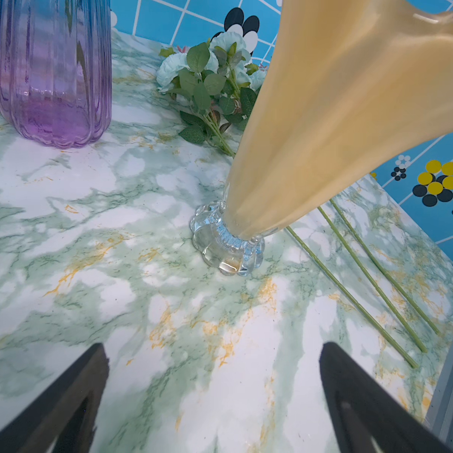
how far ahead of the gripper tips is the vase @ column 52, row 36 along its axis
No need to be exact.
8 in.
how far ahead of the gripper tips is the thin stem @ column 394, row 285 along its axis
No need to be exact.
9 in.
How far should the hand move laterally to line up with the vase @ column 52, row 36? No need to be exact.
Left: 5 in.
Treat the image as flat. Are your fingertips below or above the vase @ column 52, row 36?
Below.
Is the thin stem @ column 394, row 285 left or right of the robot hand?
Right.
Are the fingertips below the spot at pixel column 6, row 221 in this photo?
Yes.
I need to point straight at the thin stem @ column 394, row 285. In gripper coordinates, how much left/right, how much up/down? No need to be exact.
Right: 11 in / down: 7 in.
